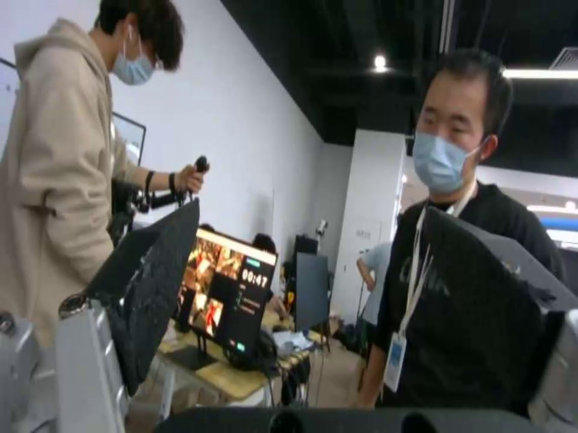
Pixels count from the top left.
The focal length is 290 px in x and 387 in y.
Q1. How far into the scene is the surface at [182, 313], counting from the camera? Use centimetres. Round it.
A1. 135 centimetres

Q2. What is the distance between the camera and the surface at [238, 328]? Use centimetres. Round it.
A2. 125 centimetres

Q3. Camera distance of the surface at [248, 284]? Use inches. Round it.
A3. 50 inches

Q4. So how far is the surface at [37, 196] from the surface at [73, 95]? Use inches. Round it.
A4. 8 inches

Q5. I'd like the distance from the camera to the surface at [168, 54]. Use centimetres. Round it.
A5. 104 centimetres

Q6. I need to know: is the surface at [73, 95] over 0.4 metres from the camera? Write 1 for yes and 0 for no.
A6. 1

